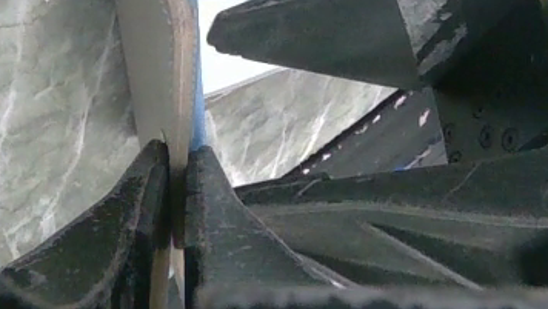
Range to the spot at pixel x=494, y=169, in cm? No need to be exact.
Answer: About 14 cm.
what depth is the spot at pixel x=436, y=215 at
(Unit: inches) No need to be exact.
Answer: It's roughly 6 in from the lens.
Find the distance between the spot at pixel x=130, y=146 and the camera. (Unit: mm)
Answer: The camera is 229 mm from the spot at pixel x=130, y=146.
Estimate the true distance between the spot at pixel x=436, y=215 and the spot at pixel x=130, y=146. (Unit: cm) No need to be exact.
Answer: 12 cm
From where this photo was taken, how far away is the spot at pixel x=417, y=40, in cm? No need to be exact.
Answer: 20 cm, roughly.
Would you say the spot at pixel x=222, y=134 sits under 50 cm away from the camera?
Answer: Yes
